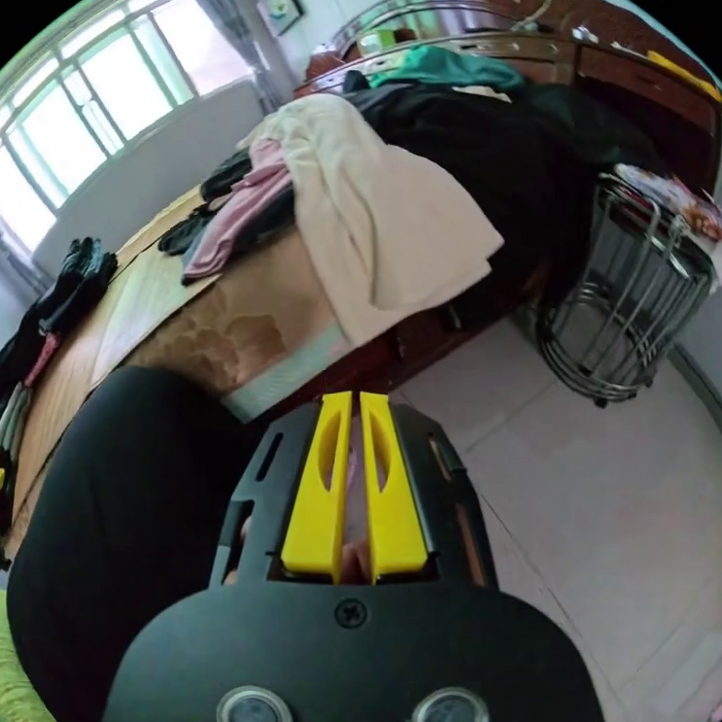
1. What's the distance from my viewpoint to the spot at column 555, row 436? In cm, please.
Approximately 72.4 centimeters.
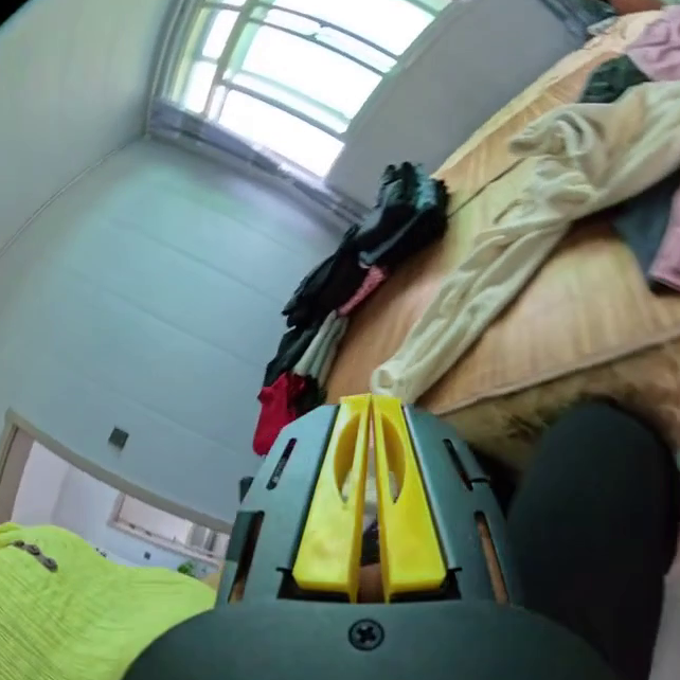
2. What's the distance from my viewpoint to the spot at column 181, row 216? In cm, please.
Approximately 264.8 centimeters.
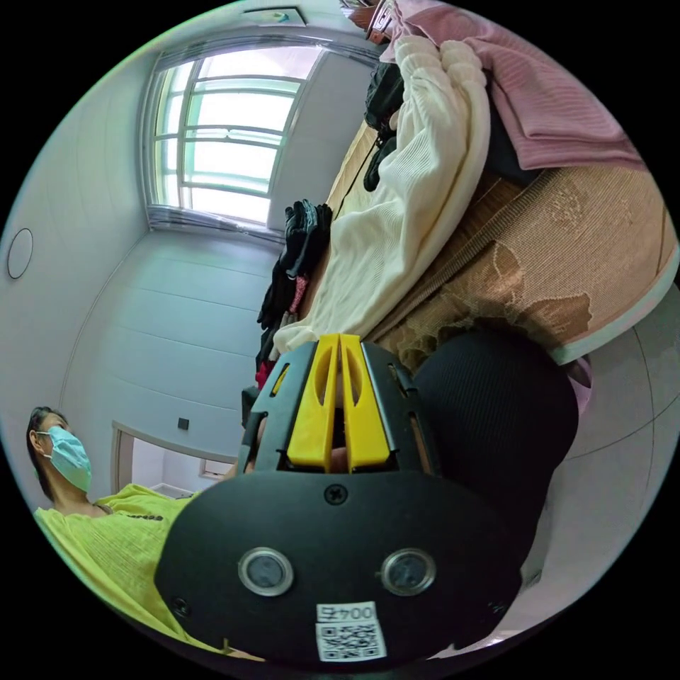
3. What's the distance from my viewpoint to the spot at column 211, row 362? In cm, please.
Approximately 203.8 centimeters.
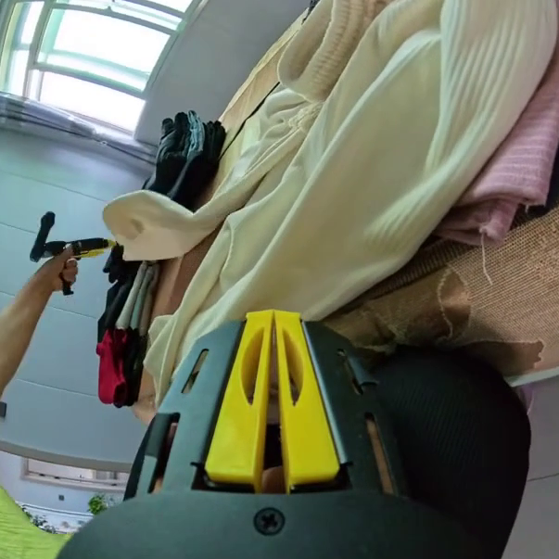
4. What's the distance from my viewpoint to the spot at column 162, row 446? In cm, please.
Approximately 5.9 centimeters.
